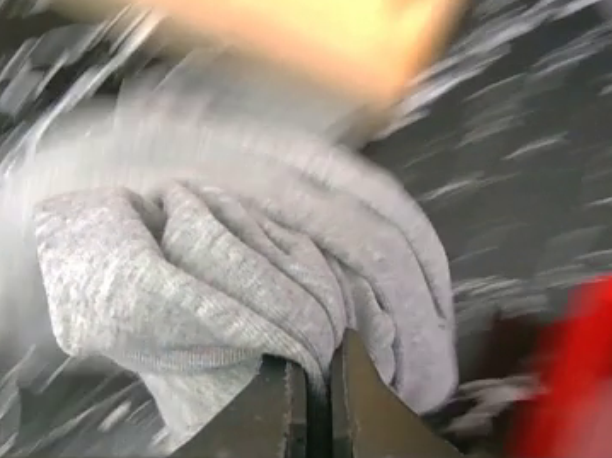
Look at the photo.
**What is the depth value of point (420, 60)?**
16.7 in

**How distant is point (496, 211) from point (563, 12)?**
6.8 in

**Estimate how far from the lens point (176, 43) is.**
16.3 in

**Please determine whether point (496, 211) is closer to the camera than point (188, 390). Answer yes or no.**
no

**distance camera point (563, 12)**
19.7 in

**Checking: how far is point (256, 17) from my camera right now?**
18.0 in

